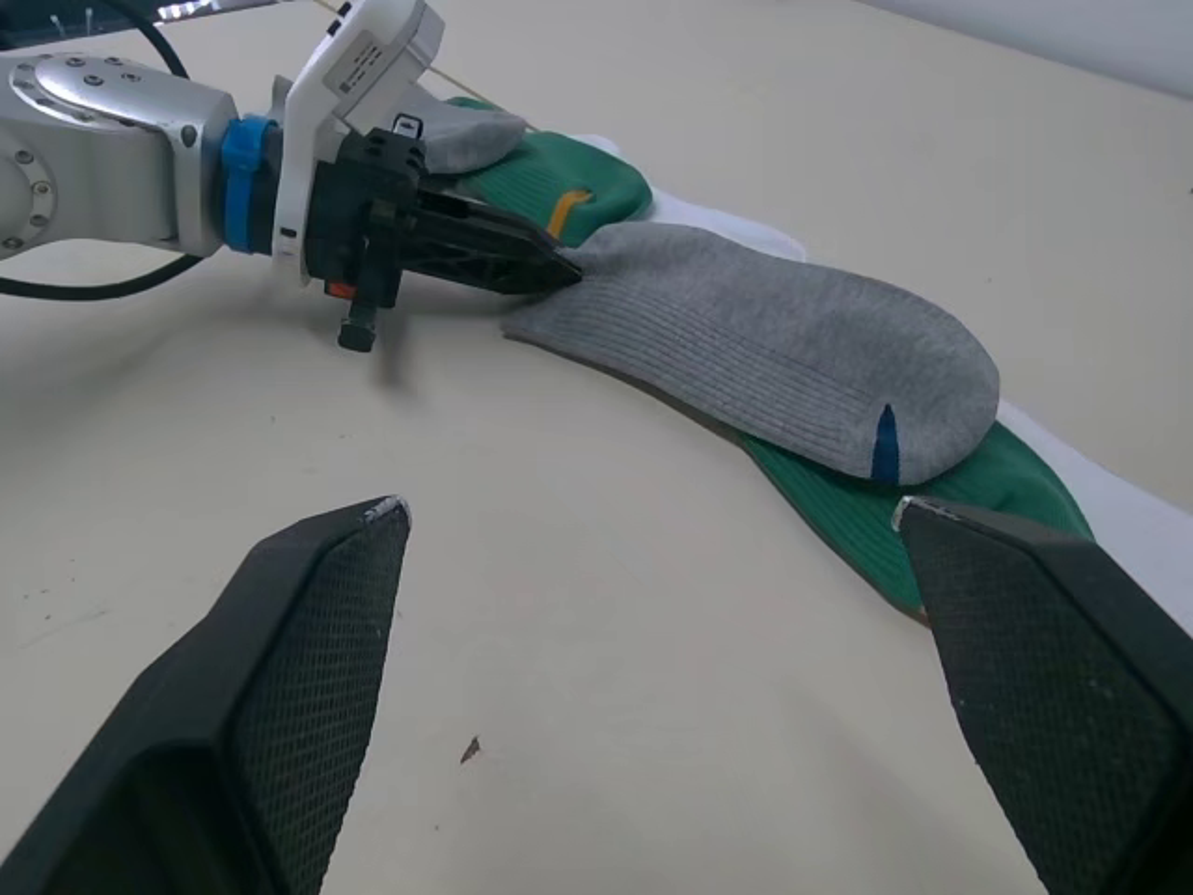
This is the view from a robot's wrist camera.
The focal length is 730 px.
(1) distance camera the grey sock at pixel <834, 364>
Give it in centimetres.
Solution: It's about 25.1 cm away.
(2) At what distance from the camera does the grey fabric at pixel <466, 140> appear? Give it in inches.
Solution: I'd say 14.2 in.
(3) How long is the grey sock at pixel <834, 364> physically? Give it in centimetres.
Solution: About 16.7 cm.
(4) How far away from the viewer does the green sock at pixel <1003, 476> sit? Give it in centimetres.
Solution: Around 21.7 cm.
